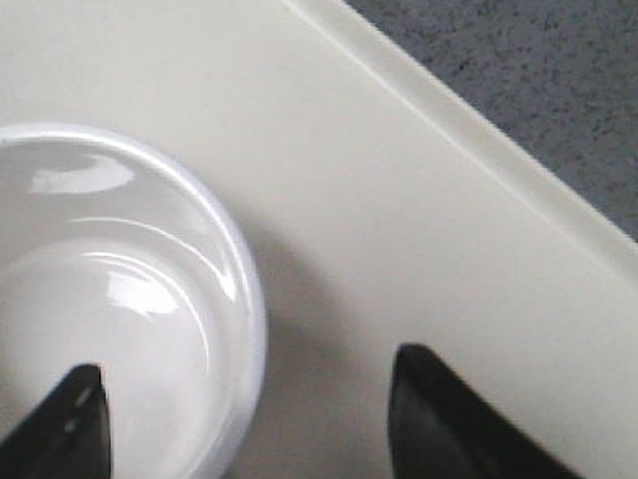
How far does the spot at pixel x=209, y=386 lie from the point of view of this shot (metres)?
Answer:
approximately 0.244 m
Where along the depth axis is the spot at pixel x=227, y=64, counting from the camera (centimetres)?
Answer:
approximately 28.4 cm
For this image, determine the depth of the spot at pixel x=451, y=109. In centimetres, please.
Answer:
approximately 28.4 cm
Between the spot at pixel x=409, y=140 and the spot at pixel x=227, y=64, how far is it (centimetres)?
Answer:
approximately 7.1 cm
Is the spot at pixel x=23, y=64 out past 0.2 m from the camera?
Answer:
yes
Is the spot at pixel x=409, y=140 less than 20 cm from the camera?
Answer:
no
